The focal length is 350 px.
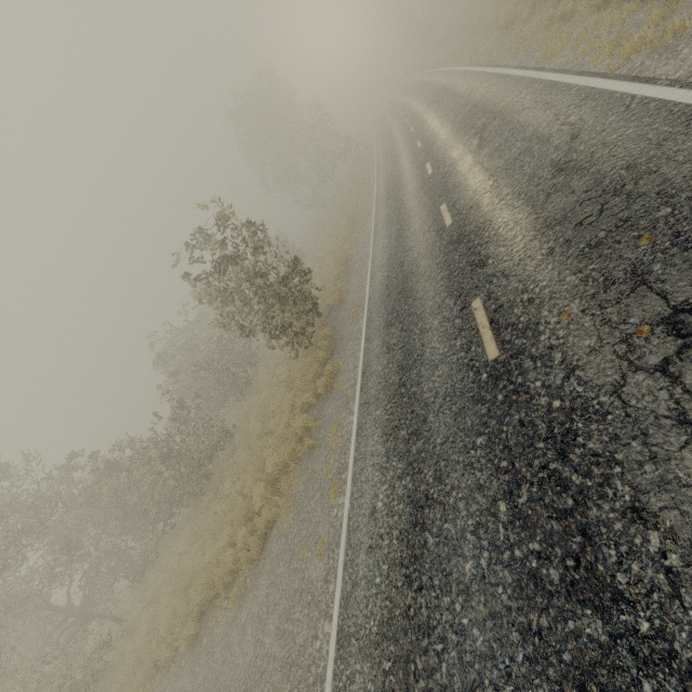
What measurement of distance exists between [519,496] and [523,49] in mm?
15096

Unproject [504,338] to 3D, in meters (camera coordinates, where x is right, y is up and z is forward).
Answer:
(2.27, 0.10, 4.97)

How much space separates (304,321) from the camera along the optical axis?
11.4 metres

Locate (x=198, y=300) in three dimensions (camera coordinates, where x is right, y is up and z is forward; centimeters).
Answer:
(-519, 162, 1216)

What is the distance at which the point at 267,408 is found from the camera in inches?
616

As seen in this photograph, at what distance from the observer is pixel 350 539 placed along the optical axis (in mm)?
5723

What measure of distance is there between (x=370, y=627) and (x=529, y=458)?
9.76 feet

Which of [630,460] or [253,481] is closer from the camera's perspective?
[630,460]

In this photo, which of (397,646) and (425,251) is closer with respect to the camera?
(397,646)

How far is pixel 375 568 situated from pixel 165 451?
44.2ft

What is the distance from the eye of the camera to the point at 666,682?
2.18 m

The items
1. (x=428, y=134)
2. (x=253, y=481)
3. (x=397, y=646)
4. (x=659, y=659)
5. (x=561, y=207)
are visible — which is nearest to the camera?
(x=659, y=659)

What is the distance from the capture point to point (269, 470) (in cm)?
993

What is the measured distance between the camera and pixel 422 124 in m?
18.8

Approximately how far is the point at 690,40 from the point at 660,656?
321 inches

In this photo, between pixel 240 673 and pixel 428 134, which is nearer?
pixel 240 673

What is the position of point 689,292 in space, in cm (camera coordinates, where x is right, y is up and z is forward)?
(325, 51, 328)

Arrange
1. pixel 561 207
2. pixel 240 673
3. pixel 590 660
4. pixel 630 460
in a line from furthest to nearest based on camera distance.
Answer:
pixel 240 673, pixel 561 207, pixel 630 460, pixel 590 660

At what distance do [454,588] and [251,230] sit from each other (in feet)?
31.1

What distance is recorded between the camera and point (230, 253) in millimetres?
10133

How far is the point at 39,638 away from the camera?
1670 centimetres

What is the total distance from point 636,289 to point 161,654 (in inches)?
581
